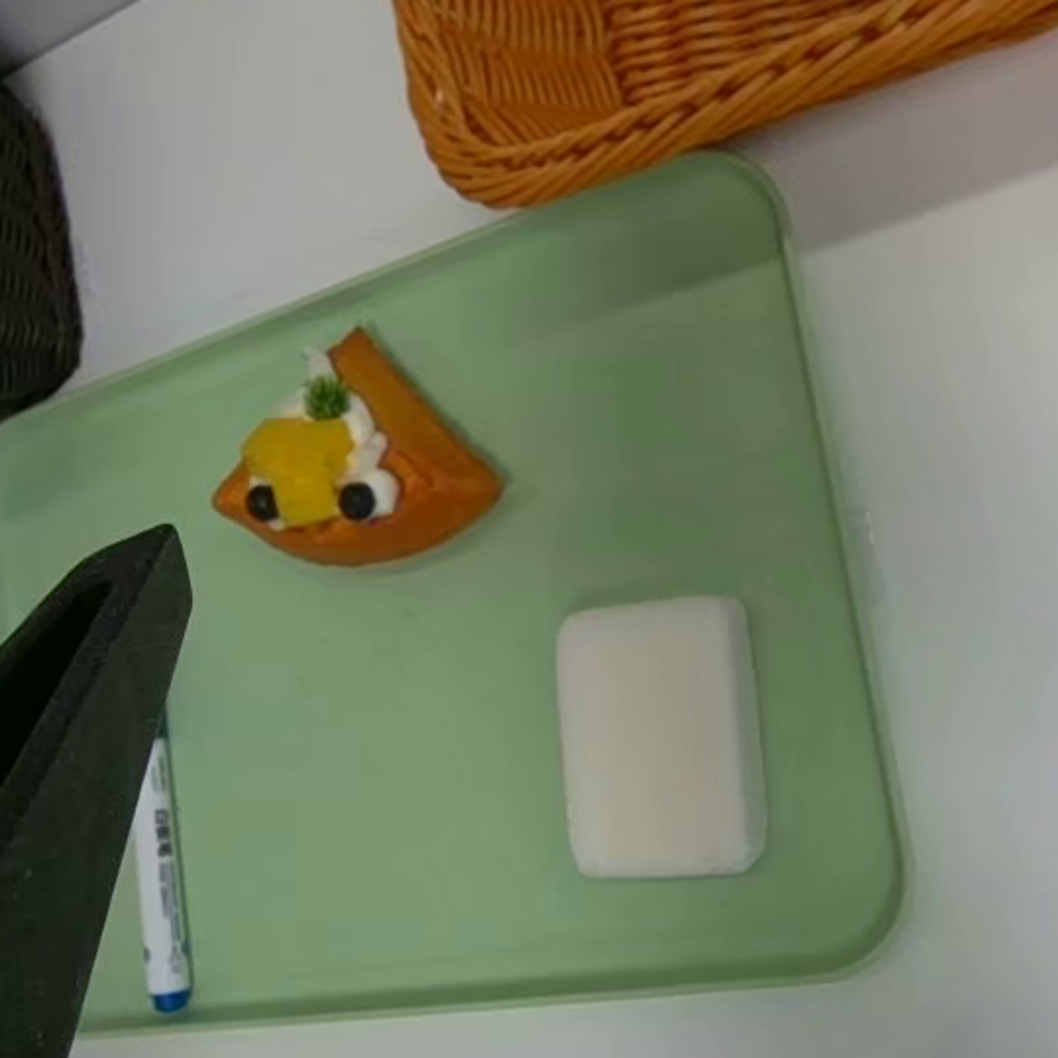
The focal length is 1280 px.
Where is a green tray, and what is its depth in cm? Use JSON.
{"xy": [595, 324], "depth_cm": 44.0}
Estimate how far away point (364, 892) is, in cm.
47.3
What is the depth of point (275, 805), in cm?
49.3
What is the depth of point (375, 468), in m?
0.429
